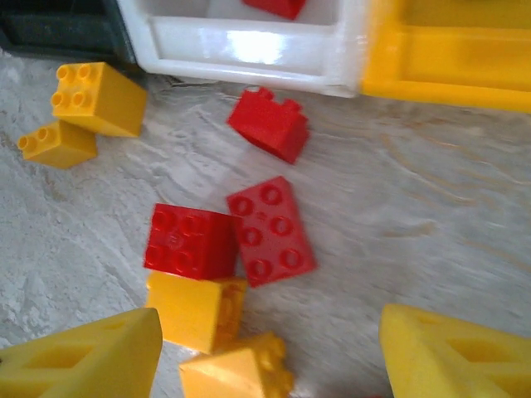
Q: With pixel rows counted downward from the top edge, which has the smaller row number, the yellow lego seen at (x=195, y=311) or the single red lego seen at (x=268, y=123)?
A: the single red lego
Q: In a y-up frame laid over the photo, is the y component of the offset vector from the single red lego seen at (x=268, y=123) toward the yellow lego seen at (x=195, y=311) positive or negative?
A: negative
